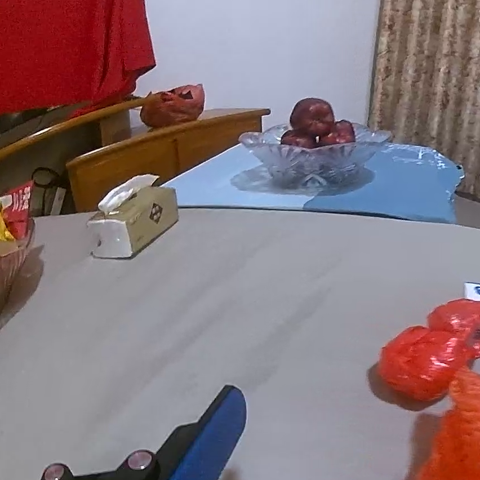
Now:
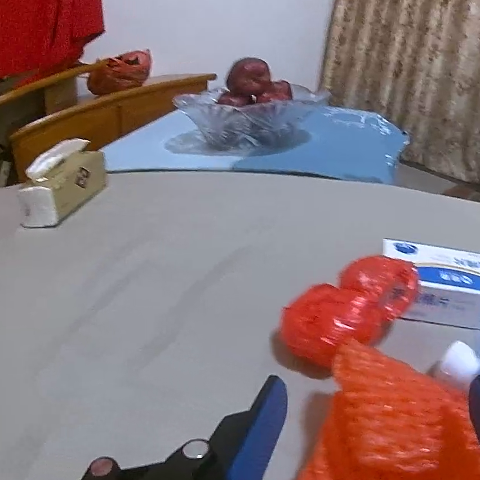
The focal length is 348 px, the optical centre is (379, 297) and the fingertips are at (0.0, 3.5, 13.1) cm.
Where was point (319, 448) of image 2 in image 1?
[433, 457]
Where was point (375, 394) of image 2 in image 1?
out of view
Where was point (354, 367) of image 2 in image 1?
[468, 391]
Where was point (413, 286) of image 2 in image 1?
out of view
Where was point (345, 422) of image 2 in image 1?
[461, 435]
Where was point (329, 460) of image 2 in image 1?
[442, 466]
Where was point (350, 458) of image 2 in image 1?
[462, 464]
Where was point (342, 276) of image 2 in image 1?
[431, 319]
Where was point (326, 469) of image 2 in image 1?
[439, 473]
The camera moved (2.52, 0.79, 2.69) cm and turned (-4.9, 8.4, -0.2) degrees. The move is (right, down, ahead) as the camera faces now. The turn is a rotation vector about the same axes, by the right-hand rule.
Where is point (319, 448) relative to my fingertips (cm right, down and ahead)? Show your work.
Match in image 1: (433, 457)
Lens distortion: too large to triangulate
Depth ≈ 13.1 cm
Right of the camera ≈ -2.4 cm
Down from the camera ≈ 6.2 cm
From the fingertips = (right, down, depth) − fingertips = (-2.4, 6.2, 13.1) − (0.0, 3.5, 13.1) = (-2.4, 2.7, 0.0) cm
Between the fingers? no
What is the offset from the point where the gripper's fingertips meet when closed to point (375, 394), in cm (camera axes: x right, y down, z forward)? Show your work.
Match in image 1: out of view, so can't triangulate
Depth ≈ 12.8 cm
Right of the camera = (x − centre x) × depth ÷ focal length = (375 − 379) × 12.8 ÷ 348 = -0.1 cm
Down from the camera = (y − centre y) × depth ÷ focal length = (394 − 297) × 12.8 ÷ 348 = 3.6 cm
From the fingertips = (right, down, depth) − fingertips = (-0.1, 3.6, 12.8) − (0.0, 3.5, 13.1) = (-0.1, 0.1, -0.3) cm
Between the fingers? yes
